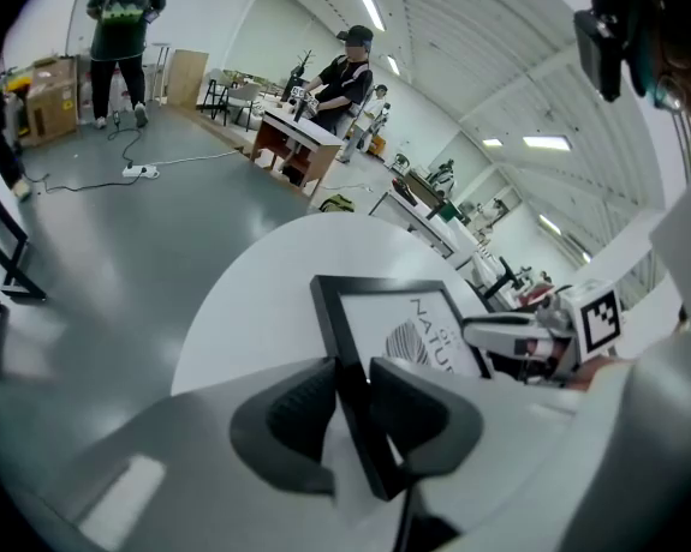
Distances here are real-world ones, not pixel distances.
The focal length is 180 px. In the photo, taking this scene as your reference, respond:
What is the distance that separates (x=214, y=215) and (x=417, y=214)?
127.6 centimetres

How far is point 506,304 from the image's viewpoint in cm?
127.1

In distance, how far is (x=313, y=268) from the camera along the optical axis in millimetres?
154

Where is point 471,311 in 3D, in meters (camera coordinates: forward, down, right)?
(0.304, 0.071, 0.243)

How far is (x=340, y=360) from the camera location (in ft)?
0.359

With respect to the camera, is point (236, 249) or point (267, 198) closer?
point (236, 249)

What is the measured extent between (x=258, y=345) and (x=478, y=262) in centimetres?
189.0

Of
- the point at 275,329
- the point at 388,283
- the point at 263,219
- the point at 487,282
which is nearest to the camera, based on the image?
the point at 275,329

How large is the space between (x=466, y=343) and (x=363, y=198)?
2.853 m

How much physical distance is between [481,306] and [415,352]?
31.7 centimetres

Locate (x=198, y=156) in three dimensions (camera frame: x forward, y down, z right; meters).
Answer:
(1.039, -0.939, -1.179)

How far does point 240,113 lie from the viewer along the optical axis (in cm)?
200.3

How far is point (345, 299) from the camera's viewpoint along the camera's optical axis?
14.0 centimetres

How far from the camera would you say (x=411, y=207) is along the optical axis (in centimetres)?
115.2

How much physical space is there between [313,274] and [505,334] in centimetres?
20.7

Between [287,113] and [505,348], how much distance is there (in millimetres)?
1766

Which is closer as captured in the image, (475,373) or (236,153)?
(475,373)

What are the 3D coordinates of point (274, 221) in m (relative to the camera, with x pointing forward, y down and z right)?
(1.067, -0.342, -0.448)

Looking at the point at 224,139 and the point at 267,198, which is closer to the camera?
the point at 267,198

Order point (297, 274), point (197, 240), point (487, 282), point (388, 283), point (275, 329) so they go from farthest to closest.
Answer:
point (487, 282), point (197, 240), point (388, 283), point (297, 274), point (275, 329)

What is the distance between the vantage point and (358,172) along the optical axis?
3.359 metres

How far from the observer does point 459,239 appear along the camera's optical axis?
10.735ft

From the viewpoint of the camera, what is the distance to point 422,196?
295.2cm
